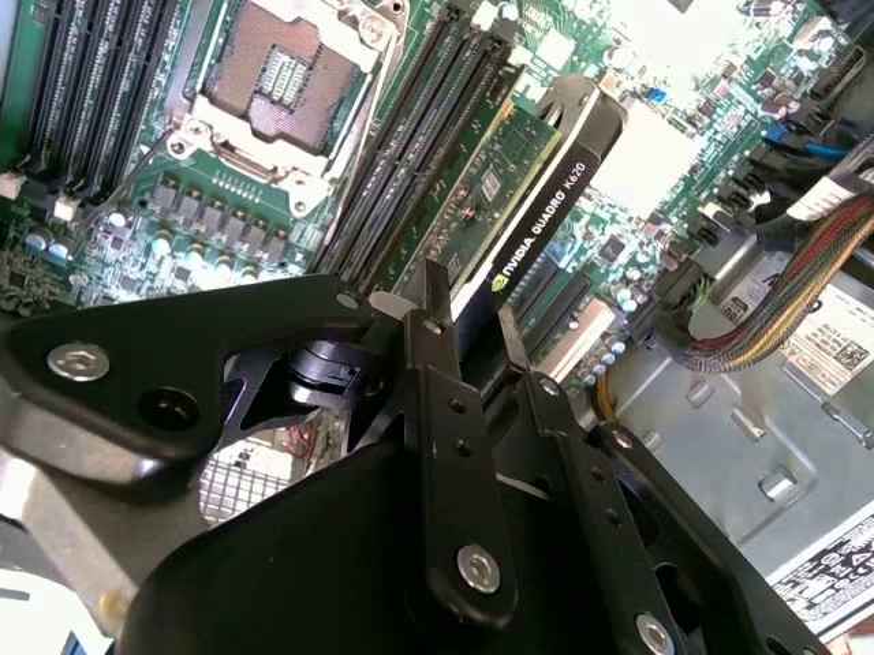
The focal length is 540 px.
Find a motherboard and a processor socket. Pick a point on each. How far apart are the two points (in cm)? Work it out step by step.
Motherboard: at (195, 143), depth: about 22.9 cm
Processor socket: at (290, 89), depth: about 22.3 cm
Difference across the image: about 4.7 cm
Depth difference = 22.9 - 22.3 = 0.6 cm
Total distance = sqrt(difference across the image^2 + depth difference^2) = sqrt(4.7^2 + 0.6^2) = 4.7 cm
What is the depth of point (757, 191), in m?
0.274
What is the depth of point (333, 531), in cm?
6.7
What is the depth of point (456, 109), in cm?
23.6
